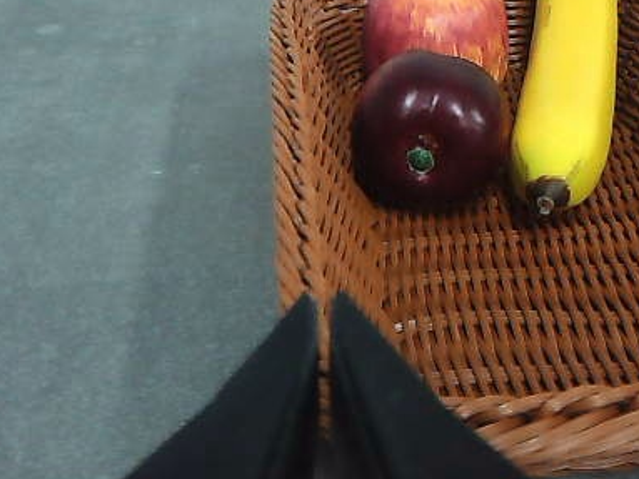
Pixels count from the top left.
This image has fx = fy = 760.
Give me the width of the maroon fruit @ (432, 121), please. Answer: 6.2 cm.
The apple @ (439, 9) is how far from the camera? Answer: 33.2 cm.
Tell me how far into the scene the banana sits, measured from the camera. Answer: 29.2 cm.
